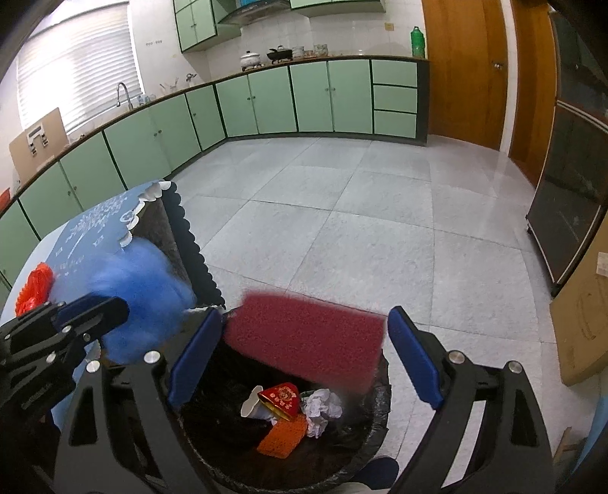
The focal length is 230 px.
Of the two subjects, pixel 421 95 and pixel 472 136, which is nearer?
pixel 421 95

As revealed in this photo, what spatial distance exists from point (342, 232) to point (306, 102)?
150.7 cm

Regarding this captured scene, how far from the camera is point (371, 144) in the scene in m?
1.737

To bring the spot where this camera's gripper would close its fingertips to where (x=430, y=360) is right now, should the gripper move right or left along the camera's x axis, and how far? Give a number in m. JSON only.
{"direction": "right", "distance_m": 0.044}

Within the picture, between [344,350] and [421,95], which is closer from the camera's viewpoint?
[344,350]

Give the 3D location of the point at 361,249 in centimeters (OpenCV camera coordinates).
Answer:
(21.6, 0.3, 89.1)

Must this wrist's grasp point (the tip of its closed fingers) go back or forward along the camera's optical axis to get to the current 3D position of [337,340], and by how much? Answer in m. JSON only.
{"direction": "back", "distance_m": 0.030}

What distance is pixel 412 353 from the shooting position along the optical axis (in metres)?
0.081

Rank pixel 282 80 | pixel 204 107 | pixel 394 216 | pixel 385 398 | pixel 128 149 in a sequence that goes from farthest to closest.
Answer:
pixel 204 107 → pixel 282 80 → pixel 128 149 → pixel 394 216 → pixel 385 398

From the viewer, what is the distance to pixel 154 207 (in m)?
0.443

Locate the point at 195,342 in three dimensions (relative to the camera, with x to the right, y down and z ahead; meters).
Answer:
(-0.045, 0.038, 0.082)

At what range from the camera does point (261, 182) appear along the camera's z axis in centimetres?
143.2

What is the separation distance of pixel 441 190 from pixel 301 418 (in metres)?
1.273

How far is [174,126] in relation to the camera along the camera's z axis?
1.713m

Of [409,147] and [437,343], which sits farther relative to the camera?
[409,147]

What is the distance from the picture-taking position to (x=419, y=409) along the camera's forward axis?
17.19 inches

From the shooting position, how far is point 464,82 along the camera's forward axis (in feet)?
4.575

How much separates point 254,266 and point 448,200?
1.041 m

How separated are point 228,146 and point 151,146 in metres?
0.890

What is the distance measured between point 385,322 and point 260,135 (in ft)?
8.258

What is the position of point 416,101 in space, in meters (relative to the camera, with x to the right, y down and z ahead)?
(0.873, -1.162, 1.419)

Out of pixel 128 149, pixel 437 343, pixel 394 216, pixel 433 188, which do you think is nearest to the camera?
pixel 437 343

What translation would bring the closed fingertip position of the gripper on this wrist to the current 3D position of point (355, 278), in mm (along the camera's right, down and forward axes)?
(171, 66, 663)

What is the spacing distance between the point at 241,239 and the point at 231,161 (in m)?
1.128

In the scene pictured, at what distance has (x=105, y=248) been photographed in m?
0.240

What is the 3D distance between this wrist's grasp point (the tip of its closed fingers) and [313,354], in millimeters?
34

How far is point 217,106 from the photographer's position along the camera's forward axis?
6.947 feet
